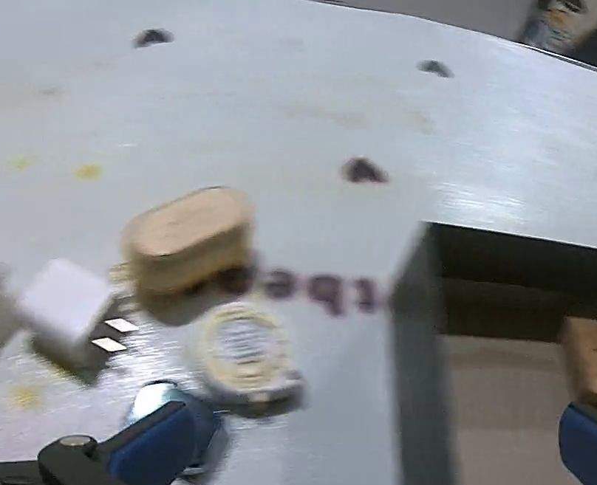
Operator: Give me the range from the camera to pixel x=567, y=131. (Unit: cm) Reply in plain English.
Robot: Pixel x=567, y=131 is at a depth of 46.9 cm.
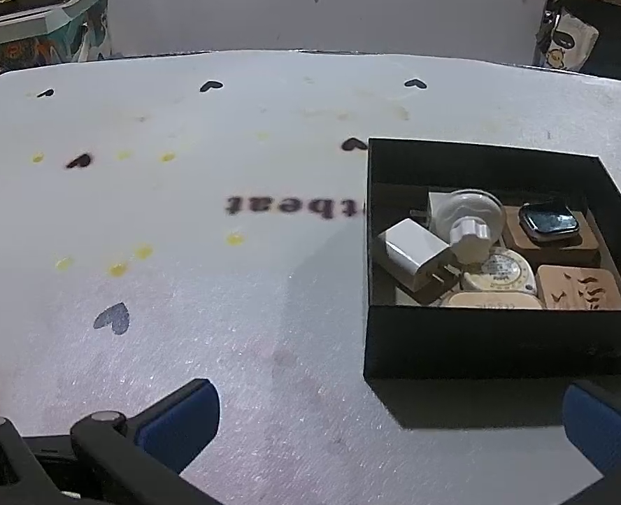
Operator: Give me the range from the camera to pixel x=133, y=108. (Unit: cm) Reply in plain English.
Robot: Pixel x=133, y=108 is at a depth of 59.1 cm.
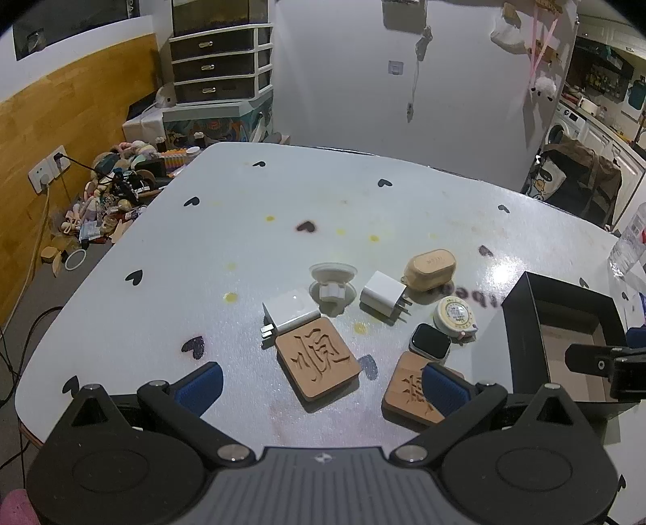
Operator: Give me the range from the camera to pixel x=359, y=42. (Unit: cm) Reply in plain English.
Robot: Pixel x=359, y=42 is at a depth of 79.9 cm.
